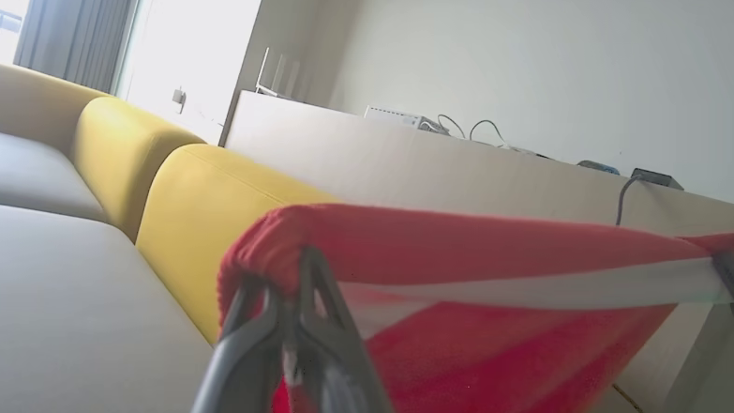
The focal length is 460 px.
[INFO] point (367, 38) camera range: 162 centimetres.
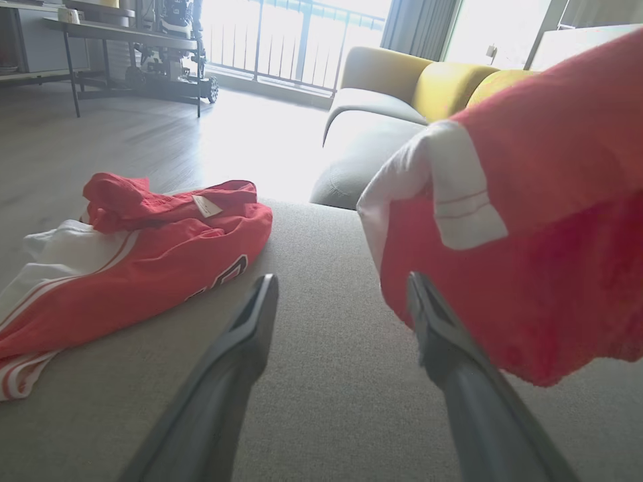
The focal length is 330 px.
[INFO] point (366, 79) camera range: 234 centimetres.
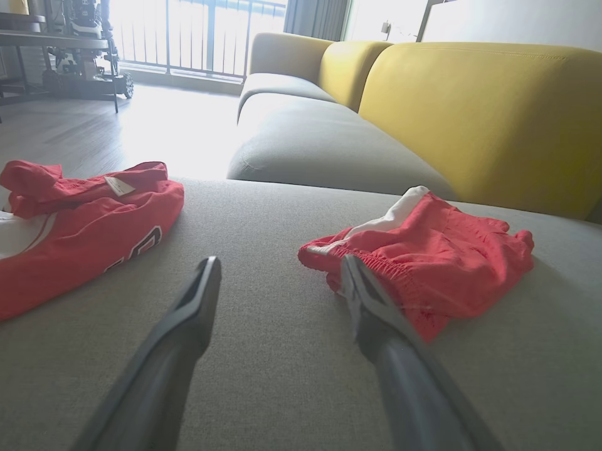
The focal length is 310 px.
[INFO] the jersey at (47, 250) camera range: 24 centimetres.
